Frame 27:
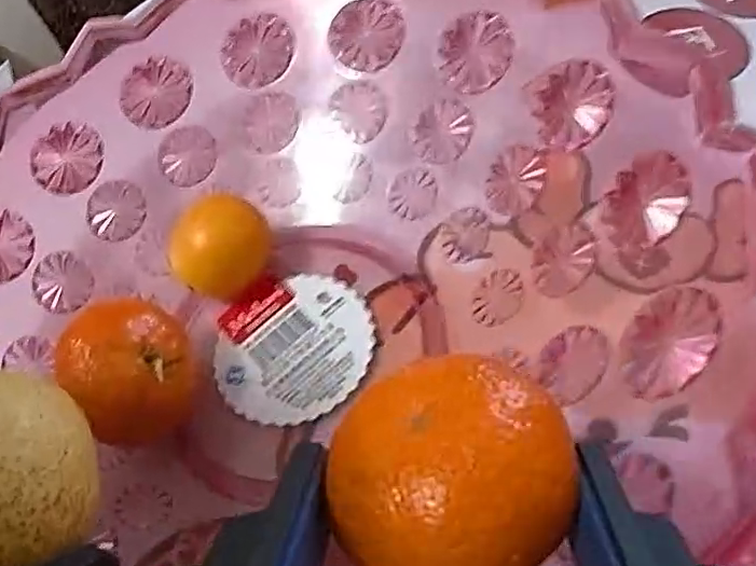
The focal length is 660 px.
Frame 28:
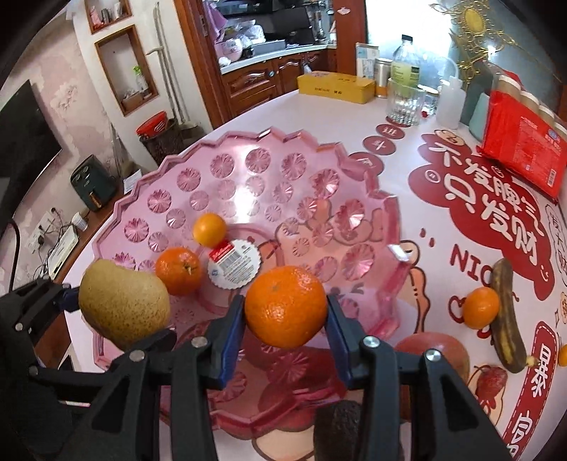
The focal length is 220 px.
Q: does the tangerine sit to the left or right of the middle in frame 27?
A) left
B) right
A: A) left
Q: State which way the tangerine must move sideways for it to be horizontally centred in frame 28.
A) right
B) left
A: A) right
